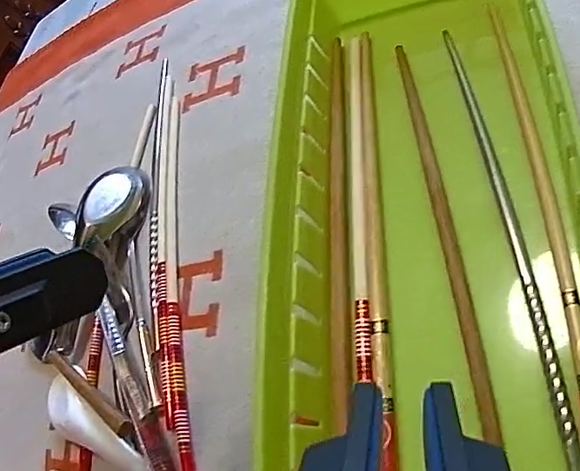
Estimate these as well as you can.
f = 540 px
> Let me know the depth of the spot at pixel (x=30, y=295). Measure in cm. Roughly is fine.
about 13 centimeters
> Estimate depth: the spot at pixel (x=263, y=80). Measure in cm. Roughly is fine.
about 31 centimeters
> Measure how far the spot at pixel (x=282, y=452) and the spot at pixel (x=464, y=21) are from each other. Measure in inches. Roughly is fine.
about 9 inches
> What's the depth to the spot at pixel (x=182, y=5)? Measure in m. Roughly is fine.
about 0.42 meters
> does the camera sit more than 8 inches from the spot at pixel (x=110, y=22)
yes
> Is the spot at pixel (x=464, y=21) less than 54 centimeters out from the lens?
yes
